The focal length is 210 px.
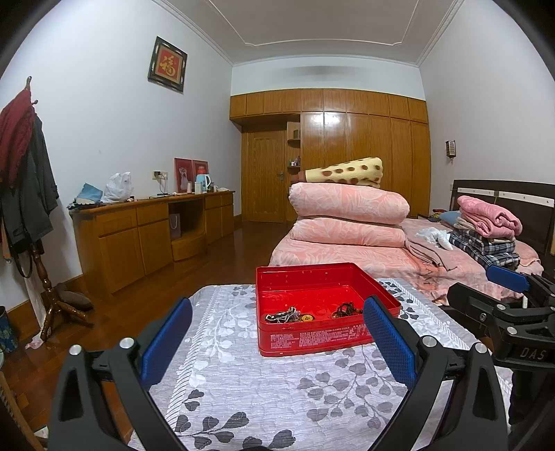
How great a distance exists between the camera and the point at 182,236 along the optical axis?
2019 millimetres

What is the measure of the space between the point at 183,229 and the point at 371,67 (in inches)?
161.71

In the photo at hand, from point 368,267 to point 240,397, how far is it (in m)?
0.78

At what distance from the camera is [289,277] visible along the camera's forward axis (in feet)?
1.69

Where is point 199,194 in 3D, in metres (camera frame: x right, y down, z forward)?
(-0.842, -0.453, 2.149)

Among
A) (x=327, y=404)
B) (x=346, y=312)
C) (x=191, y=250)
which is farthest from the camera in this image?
(x=191, y=250)

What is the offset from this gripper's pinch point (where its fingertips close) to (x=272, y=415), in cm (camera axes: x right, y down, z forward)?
(-0.6, 18.2, 6.1)

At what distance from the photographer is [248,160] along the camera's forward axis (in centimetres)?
405.6

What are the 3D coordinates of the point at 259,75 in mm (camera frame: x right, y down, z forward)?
(-336, -3032, 3160)

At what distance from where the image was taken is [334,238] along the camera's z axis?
3.526 feet

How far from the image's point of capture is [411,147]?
2859 mm

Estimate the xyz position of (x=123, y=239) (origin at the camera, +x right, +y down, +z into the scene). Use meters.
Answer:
(-1.121, 0.023, 1.252)

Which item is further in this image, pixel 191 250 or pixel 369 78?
pixel 369 78

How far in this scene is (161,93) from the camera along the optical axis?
1801 millimetres

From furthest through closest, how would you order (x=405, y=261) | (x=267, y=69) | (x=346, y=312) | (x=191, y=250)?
(x=267, y=69), (x=191, y=250), (x=405, y=261), (x=346, y=312)

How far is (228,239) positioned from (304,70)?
128.30 inches

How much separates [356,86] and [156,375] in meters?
4.11

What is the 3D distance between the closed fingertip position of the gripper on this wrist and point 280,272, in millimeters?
381

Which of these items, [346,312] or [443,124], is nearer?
[346,312]

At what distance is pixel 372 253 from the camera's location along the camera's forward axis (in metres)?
0.97

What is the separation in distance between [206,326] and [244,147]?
418.6cm

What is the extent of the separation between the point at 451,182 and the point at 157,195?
386.8cm

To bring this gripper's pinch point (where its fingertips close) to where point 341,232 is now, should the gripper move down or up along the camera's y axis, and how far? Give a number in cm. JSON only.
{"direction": "up", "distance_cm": 5.2}

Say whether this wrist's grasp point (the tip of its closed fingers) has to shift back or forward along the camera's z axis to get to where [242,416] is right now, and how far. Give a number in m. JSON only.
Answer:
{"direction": "forward", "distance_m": 0.057}

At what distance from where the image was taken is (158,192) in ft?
6.93

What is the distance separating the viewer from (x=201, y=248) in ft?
7.21

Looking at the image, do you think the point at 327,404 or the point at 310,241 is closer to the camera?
the point at 327,404
